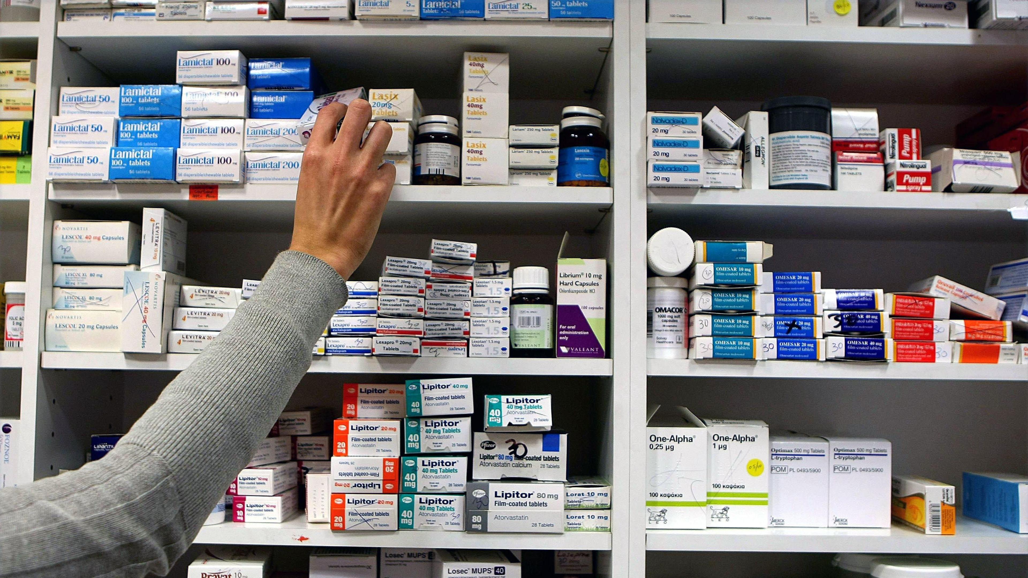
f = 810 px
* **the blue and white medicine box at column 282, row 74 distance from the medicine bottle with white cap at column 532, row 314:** 411 mm
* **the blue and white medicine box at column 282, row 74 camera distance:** 966 mm
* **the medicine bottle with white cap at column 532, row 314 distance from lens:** 941 mm
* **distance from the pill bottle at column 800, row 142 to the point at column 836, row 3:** 173 mm
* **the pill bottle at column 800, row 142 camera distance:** 940 mm
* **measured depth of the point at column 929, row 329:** 943 mm
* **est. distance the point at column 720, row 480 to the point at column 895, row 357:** 247 mm
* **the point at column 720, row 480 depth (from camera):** 926 mm
